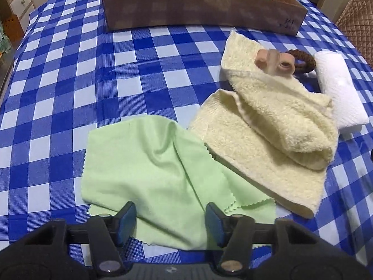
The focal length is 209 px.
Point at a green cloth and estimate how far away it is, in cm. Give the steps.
Pixel: (154, 157)
Opposite edges: (145, 244), (201, 140)
Size in pixels = sqrt((201 - 145)^2 + (244 - 140)^2) = 118 px
Actual size ≈ 10.0 cm
Distance from the camera = focal length * actual size / size in pixels = 209 * 10.0 / 118 = 17.7 cm
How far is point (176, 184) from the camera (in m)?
0.170
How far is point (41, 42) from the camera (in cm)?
27.0
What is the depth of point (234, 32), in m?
0.258
